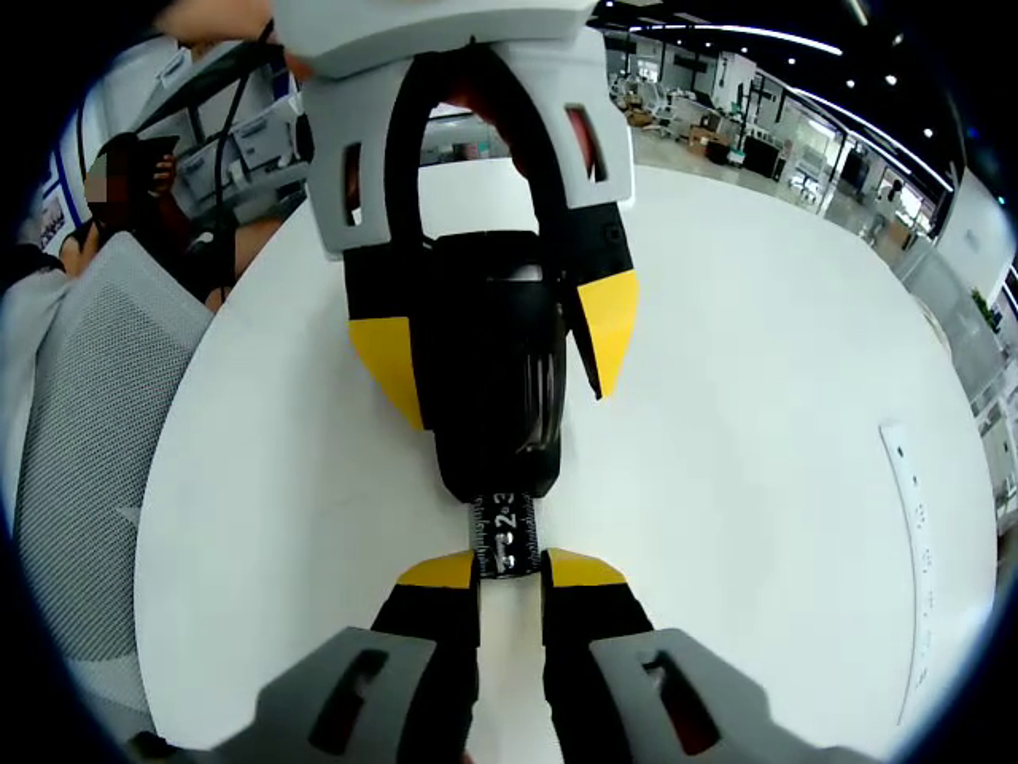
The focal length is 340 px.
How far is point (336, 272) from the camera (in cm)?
23.8
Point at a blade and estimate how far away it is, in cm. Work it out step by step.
Location: (505, 534)
Endpoints: (472, 540), (536, 532)
Size in pixels = sqrt((536 - 472)**2 + (540 - 532)**2) = 64 px
Actual size ~ 2.4 cm
Distance from the camera = focal length * actual size / size in pixels = 340 * 2.4 / 64 = 12.8 cm
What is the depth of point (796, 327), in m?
0.202
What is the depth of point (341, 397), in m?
0.169
